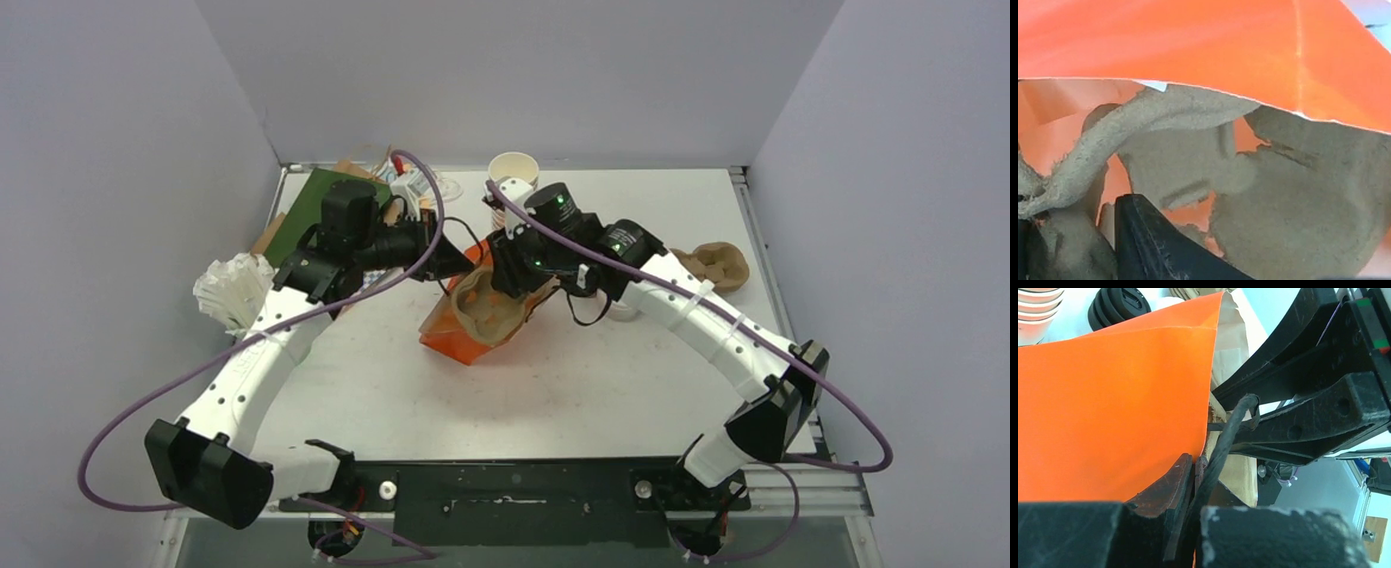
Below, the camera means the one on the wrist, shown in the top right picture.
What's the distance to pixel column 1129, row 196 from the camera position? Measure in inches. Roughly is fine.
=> 5 in
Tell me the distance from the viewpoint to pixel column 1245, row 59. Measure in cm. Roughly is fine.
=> 10 cm
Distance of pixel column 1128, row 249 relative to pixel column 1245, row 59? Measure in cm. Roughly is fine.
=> 4 cm
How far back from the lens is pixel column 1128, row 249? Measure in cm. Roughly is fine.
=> 10 cm
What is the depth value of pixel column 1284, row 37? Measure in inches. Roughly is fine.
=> 4 in
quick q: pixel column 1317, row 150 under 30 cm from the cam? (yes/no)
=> yes
